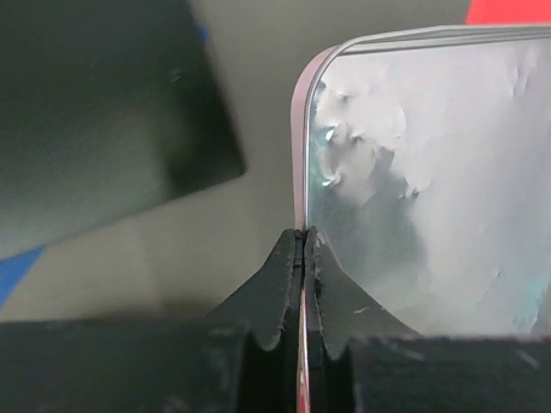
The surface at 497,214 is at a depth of 0.20 m.
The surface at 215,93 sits 0.30 m from the camera.
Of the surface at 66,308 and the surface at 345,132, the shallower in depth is the surface at 345,132.
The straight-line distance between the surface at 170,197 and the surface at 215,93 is 0.07 m.
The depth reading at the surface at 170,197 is 0.31 m.
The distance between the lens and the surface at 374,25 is 0.32 m.
